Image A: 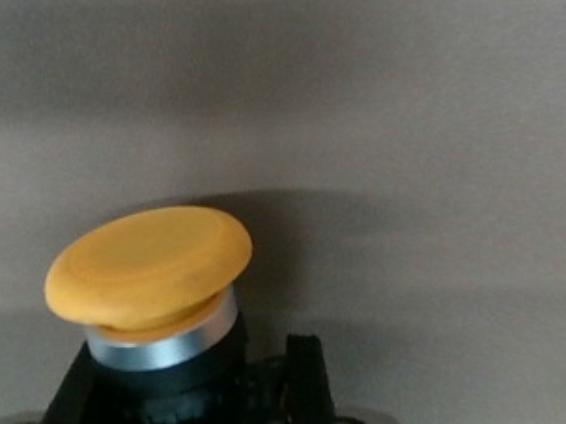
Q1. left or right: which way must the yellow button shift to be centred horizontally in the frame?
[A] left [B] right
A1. B

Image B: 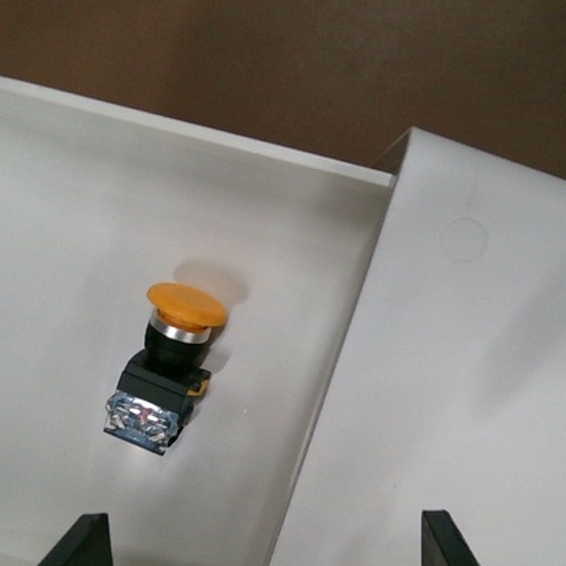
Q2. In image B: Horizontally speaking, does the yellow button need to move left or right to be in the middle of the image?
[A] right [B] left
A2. A

